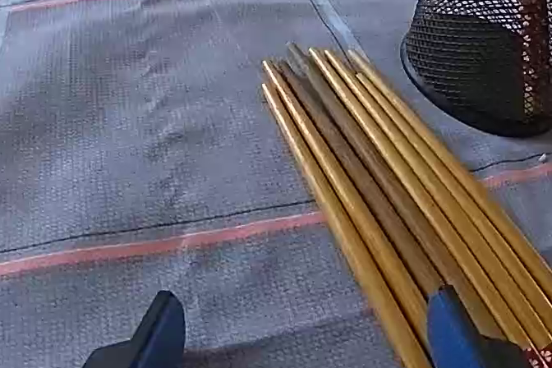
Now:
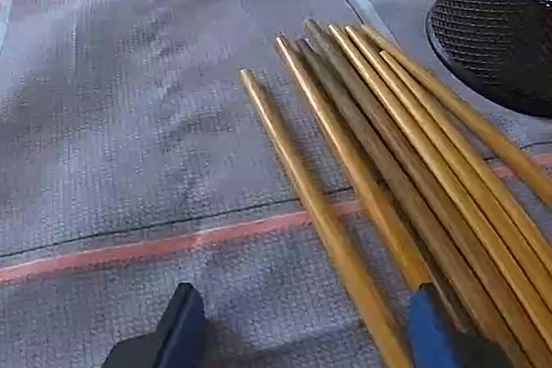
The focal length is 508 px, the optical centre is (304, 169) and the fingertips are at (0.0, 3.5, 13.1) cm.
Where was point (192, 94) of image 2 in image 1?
[179, 109]
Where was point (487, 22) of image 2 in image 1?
[458, 47]
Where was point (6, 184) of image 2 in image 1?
[0, 186]
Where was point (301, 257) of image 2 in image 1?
[279, 260]
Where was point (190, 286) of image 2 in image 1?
[170, 293]
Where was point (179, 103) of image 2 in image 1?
[166, 116]
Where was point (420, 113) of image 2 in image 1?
[393, 132]
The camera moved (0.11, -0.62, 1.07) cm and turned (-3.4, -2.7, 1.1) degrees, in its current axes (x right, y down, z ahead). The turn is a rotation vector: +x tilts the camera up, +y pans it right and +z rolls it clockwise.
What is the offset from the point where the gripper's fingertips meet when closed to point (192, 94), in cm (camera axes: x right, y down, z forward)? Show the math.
In image 1: (179, 109)
Lens distortion: too large to triangulate
Depth ≈ 17.3 cm
Right of the camera = (x − centre x) × depth ÷ focal length = (192 − 304) × 17.3 ÷ 508 = -3.8 cm
Down from the camera = (y − centre y) × depth ÷ focal length = (94 − 169) × 17.3 ÷ 508 = -2.6 cm
Offset = (right, down, depth) − fingertips = (-3.8, -2.6, 17.3) − (0.0, 3.5, 13.1) = (-3.8, -6.1, 4.2) cm
Would closing now pinch that exact spot? no
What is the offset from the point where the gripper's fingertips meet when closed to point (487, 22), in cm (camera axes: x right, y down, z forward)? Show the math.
In image 1: (458, 47)
Lens distortion: too large to triangulate
Depth ≈ 17.2 cm
Right of the camera ≈ 6.7 cm
Down from the camera ≈ -5.4 cm
Offset = (right, down, depth) − fingertips = (6.7, -5.4, 17.2) − (0.0, 3.5, 13.1) = (6.7, -8.9, 4.1) cm
Would closing now pinch that exact spot? no
